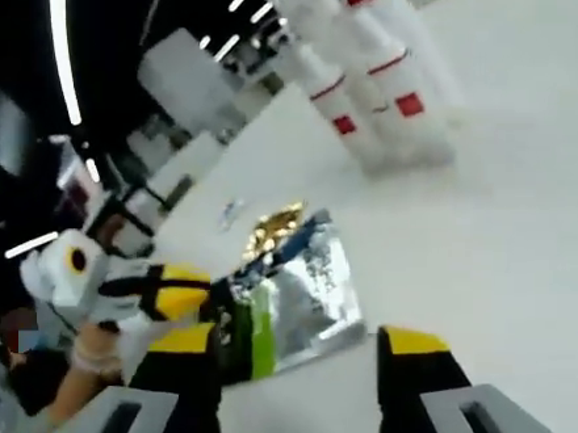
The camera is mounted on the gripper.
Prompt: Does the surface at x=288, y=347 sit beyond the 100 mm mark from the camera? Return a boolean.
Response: True

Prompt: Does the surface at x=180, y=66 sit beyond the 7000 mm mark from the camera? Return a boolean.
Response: False

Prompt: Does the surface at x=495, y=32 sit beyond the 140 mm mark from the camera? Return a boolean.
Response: True

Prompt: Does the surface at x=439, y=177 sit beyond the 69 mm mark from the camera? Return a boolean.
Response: True

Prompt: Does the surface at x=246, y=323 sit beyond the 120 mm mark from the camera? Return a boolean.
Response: True

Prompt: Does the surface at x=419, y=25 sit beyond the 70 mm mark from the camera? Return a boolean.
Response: True

